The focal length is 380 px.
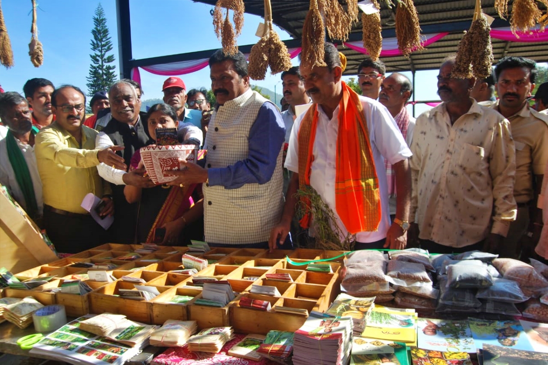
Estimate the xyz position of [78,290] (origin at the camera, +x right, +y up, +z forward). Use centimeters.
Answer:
(-83, -46, 162)

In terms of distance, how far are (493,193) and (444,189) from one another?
281mm

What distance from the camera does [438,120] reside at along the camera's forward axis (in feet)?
8.59

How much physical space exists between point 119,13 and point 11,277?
515 centimetres

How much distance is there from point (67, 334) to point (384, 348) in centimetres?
112

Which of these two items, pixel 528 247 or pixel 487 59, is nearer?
pixel 487 59

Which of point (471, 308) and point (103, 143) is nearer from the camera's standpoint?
point (471, 308)

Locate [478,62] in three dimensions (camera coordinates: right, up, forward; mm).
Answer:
(899, 528, 1675)

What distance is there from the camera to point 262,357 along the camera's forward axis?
1.20 meters

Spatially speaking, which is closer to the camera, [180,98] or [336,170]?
[336,170]

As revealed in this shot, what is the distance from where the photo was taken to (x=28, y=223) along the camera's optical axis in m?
2.19

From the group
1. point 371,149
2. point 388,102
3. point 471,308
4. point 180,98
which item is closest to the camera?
point 471,308

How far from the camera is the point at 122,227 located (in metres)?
2.78

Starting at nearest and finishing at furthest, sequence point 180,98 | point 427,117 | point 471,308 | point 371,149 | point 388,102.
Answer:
point 471,308 < point 371,149 < point 427,117 < point 388,102 < point 180,98

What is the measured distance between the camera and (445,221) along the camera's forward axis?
2508mm

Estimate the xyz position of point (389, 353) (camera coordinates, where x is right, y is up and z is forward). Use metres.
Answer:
(0.36, -0.53, 1.17)

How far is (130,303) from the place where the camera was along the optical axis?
1.51 m

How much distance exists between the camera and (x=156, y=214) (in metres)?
2.53

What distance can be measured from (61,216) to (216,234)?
1.13 m

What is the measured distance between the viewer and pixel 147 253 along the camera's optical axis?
7.27 feet

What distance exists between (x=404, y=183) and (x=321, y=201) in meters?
0.48

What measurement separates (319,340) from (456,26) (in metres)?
5.74

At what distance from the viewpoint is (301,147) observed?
2.35m
